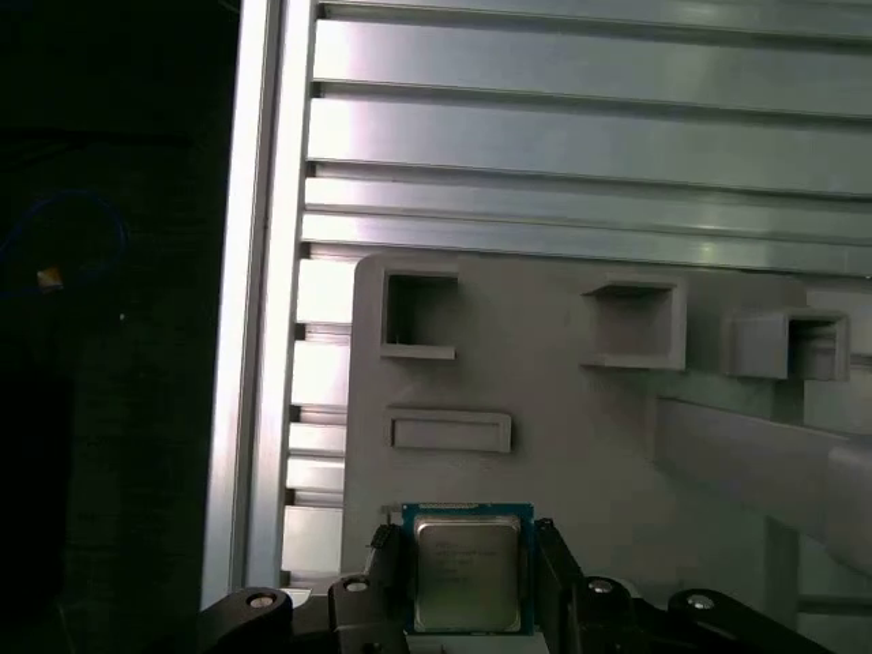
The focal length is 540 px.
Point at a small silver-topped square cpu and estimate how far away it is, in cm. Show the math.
Location: (468, 592)
Edge pixels: (417, 573), (518, 573)
Apparent span = 518 - 417 = 101 px
True span ≈ 2.7 cm
Depth = focal length · true span / apparent span = 540 · 2.7 / 101 = 14.4 cm
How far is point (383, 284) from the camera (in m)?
0.218
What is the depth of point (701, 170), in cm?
26.6
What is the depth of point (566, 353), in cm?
25.7
